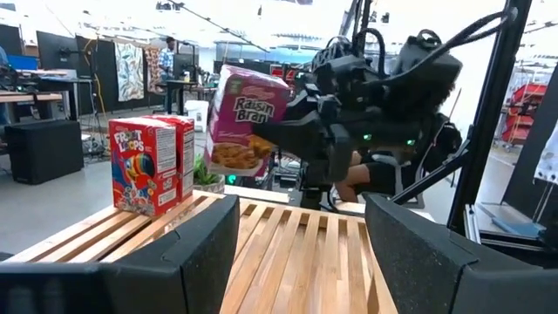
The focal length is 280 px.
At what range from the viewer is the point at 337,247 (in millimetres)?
363

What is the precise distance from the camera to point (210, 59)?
483.0 cm

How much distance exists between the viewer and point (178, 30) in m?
4.704

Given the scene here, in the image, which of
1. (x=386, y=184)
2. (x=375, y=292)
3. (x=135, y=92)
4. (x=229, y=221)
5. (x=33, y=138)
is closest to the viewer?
(x=229, y=221)

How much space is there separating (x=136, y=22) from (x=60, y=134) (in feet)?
8.321

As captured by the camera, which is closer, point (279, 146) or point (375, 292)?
point (375, 292)

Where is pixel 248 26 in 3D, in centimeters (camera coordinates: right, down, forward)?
(-53.2, -219.9, 468.3)

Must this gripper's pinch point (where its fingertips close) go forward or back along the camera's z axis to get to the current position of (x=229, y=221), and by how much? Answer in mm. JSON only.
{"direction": "back", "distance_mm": 21}

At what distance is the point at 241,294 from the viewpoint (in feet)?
0.862

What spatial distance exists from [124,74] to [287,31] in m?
2.656

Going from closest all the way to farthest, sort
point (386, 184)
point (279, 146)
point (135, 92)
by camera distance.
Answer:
point (279, 146), point (386, 184), point (135, 92)

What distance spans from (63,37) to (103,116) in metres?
1.123

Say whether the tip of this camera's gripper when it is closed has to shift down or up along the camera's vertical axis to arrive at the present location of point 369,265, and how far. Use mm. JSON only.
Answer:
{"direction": "down", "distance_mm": 107}

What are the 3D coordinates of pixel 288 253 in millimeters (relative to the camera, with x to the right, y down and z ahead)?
(9, 113, 337)

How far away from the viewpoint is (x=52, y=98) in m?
3.300

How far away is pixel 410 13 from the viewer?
3893mm

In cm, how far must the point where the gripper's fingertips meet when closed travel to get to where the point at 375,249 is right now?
2.8

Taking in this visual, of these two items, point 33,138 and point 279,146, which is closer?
point 279,146

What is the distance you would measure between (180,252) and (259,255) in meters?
0.281

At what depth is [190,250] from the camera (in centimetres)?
6.3

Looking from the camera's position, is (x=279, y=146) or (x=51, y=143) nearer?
(x=279, y=146)

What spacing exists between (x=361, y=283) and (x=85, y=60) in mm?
4704

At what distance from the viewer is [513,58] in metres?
0.593

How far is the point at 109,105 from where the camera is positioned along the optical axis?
14.050 feet

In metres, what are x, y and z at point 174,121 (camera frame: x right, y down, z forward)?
(-0.145, -0.051, 0.385)

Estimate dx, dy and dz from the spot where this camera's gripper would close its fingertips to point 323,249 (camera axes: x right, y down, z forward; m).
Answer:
(0.044, 0.095, 0.248)

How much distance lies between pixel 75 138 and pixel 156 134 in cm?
347.3
